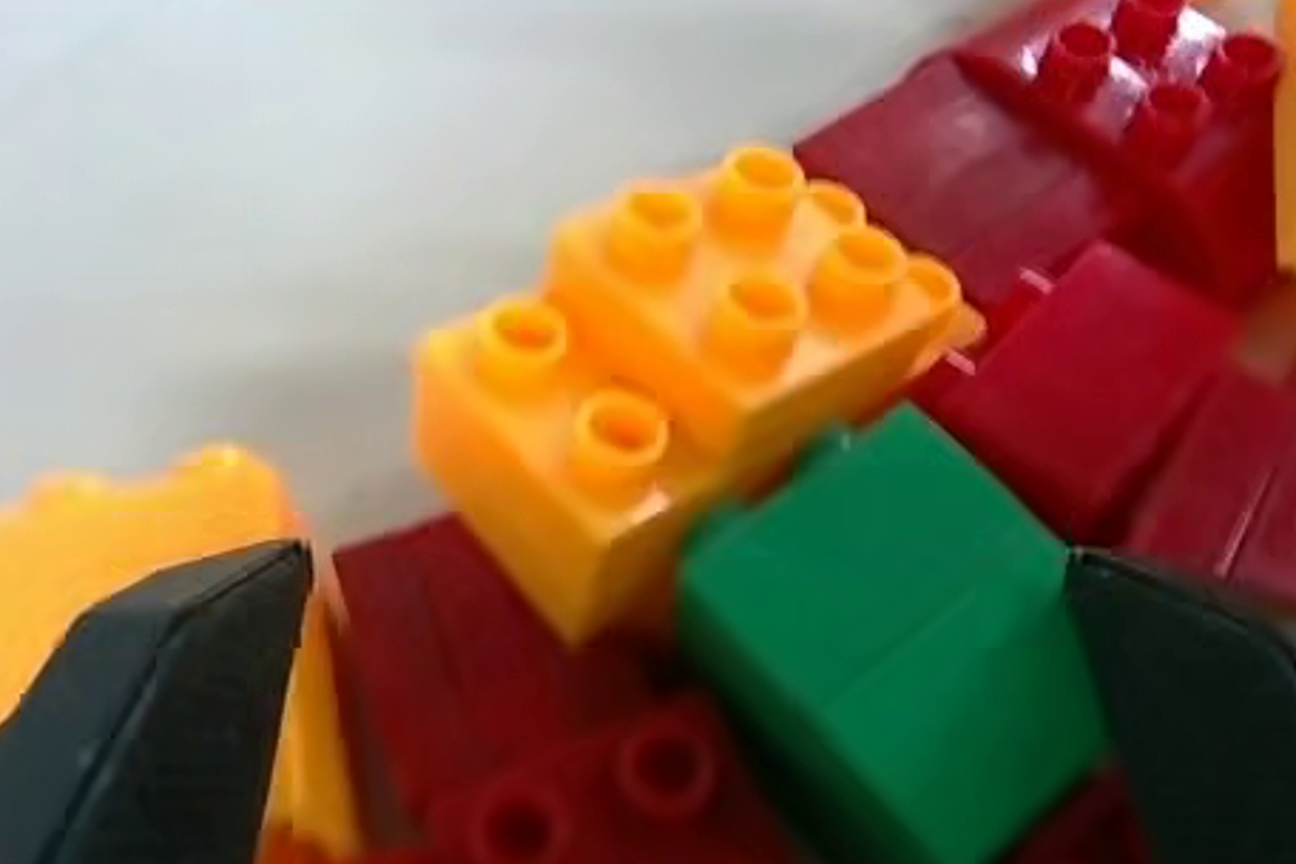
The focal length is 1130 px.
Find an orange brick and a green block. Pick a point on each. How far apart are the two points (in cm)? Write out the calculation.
Orange brick: at (686, 356), depth ≈ 11.1 cm
Green block: at (896, 643), depth ≈ 10.1 cm
Difference across the image ≈ 3.3 cm
Depth difference = 11.1 - 10.1 = 1.0 cm
Total distance = √(difference across the image² + depth difference²) = √(3.3² + 1.0²) = 3.4 cm
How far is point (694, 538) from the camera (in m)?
0.11
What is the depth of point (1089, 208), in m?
0.14
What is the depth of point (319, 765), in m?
0.11
